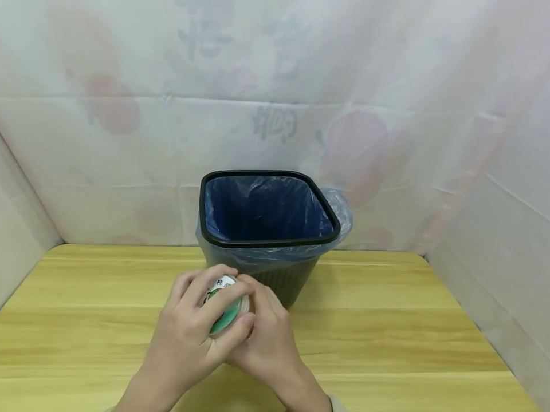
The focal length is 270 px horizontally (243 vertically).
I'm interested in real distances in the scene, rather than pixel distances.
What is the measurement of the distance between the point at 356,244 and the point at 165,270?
0.51m

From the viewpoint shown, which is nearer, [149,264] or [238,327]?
[238,327]

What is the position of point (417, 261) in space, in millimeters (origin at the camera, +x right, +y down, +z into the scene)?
(395, 173, 782)

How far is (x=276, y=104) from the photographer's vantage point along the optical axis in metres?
0.48

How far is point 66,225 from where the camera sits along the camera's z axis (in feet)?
2.03

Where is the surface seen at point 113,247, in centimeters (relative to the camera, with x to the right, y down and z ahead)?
(-42.2, 12.2, 66.2)

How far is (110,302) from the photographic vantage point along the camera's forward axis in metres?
0.54

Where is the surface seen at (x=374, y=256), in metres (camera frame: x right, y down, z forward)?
(0.279, 0.158, 0.780)

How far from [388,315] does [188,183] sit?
563 millimetres

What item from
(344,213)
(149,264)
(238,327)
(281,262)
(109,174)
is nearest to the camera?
(238,327)

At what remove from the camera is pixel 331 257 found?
0.75m

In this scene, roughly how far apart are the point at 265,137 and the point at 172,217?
319mm

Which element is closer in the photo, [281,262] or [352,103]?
[281,262]

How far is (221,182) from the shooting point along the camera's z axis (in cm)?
54.2

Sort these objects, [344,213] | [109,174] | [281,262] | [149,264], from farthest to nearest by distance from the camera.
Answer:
1. [149,264]
2. [109,174]
3. [344,213]
4. [281,262]

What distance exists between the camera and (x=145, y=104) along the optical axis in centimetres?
45.3

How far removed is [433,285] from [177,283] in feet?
2.22

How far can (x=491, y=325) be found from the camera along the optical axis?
0.60 m

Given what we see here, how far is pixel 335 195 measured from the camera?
52.0 cm

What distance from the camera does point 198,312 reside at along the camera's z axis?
0.27m

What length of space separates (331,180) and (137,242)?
0.54m

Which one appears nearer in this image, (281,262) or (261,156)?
(281,262)

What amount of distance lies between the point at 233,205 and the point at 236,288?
30.6 cm
